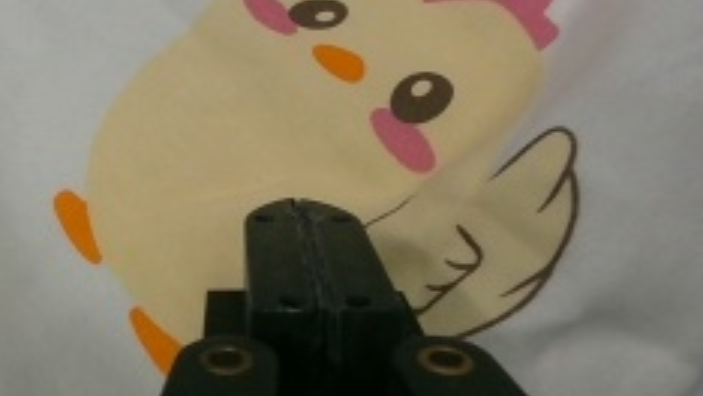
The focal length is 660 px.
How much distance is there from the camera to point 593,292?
4.35 inches

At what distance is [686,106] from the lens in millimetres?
131

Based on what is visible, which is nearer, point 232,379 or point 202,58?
point 232,379

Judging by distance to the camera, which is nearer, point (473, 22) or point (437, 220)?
point (437, 220)

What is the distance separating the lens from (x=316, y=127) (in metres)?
0.13

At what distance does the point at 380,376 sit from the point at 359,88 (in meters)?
0.07

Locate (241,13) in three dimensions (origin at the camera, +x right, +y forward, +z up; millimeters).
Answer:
(-24, 142, 40)

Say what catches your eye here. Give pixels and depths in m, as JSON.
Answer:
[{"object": "printed cloth", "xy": [283, 112], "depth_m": 0.128}]

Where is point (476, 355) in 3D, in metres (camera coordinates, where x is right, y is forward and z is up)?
(0.013, 0.073, -0.017)

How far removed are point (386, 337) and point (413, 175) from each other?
0.166 feet

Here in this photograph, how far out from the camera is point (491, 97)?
130mm

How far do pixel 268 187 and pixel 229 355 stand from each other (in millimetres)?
54

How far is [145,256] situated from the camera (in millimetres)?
112

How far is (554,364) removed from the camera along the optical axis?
104 mm

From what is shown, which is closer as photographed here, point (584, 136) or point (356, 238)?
point (356, 238)

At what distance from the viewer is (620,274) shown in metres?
0.11

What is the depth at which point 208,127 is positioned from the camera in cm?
12.6
